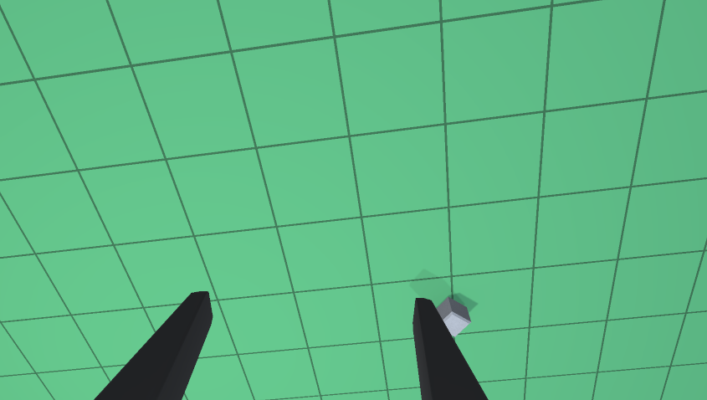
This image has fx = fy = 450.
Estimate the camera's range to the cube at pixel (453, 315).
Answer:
30.7 centimetres
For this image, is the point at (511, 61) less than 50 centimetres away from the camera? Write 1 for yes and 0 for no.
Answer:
1
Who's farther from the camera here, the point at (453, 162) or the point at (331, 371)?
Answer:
The point at (331, 371)
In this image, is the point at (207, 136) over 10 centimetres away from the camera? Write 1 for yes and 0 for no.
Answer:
1
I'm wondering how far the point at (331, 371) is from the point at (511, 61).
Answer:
26.1 centimetres
